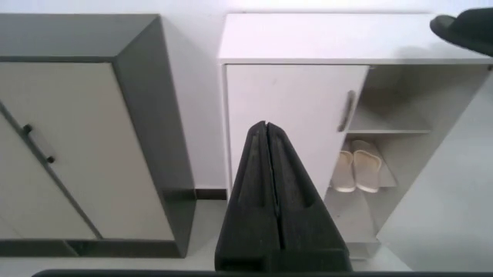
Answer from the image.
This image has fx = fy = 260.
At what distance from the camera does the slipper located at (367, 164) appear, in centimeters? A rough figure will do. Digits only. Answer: 77
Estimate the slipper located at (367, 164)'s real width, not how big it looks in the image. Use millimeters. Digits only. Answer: 81
